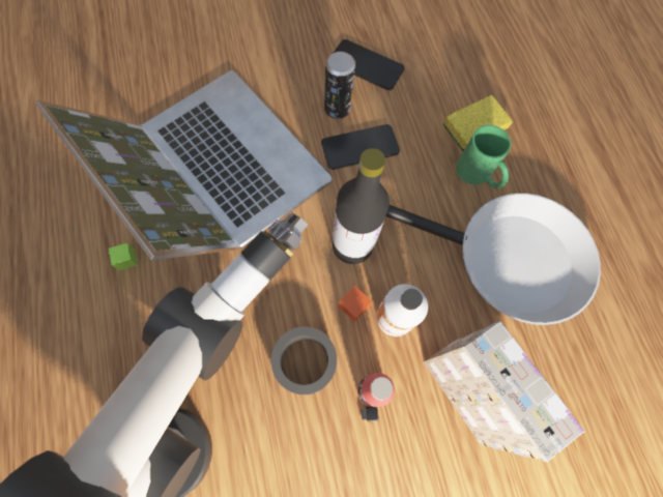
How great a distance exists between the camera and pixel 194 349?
2.022 ft

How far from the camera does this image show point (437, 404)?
724 mm

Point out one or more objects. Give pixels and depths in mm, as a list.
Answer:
- mug [481, 164]: 792 mm
- phone [372, 65]: 937 mm
- cube [354, 303]: 735 mm
- pan [524, 256]: 811 mm

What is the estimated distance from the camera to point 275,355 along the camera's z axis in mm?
694

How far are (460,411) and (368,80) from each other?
665 mm

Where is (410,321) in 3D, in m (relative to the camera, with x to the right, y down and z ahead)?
(0.118, 0.109, 0.658)

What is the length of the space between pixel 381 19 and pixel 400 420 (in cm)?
84.1

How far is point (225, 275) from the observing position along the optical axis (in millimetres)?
668

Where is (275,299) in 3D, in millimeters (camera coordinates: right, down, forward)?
(-99, 90, 772)

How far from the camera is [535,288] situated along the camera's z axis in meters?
0.791

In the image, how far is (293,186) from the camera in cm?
83.2

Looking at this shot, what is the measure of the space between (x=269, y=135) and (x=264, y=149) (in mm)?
34

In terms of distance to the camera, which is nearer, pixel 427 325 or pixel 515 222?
pixel 427 325

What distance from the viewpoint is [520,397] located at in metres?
0.525

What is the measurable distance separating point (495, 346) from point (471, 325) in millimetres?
230

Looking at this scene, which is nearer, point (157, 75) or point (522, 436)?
point (522, 436)

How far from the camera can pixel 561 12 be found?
101.6 cm
